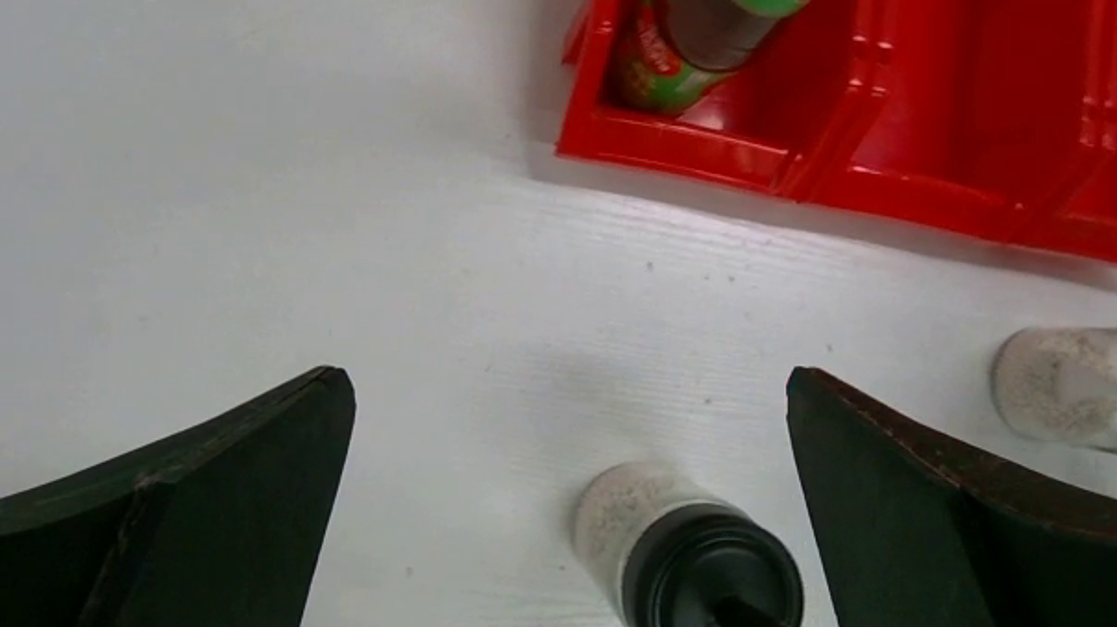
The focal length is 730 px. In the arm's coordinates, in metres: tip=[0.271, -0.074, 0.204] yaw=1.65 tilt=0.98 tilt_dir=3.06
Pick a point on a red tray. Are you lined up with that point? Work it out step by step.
Red tray: at (975, 78)
Spot straight below the gripper: (489, 367)
Gap right in the picture ≈ 0.263 m
Gap up in the picture ≈ 0.156 m
Picture right, in the arm's axes = (cos(yaw), sin(yaw)) = (cos(1.65), sin(1.65)) = (-0.079, 0.997)
Picture up, in the arm's axes = (-sin(yaw), cos(yaw)) = (-0.997, -0.079)
Move = gap right · picture right + gap up · picture up = 0.263 · (-0.079, 0.997) + 0.156 · (-0.997, -0.079) = (-0.176, 0.250) m
Goal = tip + move = (0.271, -0.074) + (-0.176, 0.250) = (0.095, 0.176) m
Length of the move = √((-0.176)² + 0.250²) = 0.306 m
Lined up (within 0.02 m)? 0.306 ≥ 0.02, so no
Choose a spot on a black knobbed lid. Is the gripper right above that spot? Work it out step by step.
Black knobbed lid: at (712, 583)
Spot straight below the gripper: (489, 367)
Gap right in the picture ≈ 0.066 m
Gap up in the picture ≈ -0.070 m
Picture right, in the arm's axes = (cos(yaw), sin(yaw)) = (cos(1.65), sin(1.65)) = (-0.079, 0.997)
Picture up, in the arm's axes = (-sin(yaw), cos(yaw)) = (-0.997, -0.079)
Move = gap right · picture right + gap up · picture up = 0.066 · (-0.079, 0.997) + (-0.070) · (-0.997, -0.079) = (0.065, 0.071) m
Goal = tip + move = (0.271, -0.074) + (0.065, 0.071) = (0.336, -0.003) m
Length of the move = √(0.065² + 0.071²) = 0.096 m
Lined up (within 0.02 m)? 0.096 ≥ 0.02, so no
